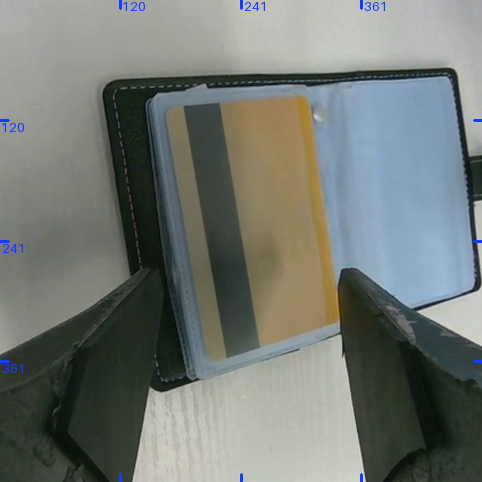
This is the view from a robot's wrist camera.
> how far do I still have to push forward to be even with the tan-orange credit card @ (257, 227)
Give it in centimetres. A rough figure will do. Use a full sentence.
Moving straight along its axis, the tool tip reaches the level of the tan-orange credit card @ (257, 227) after 3 centimeters.
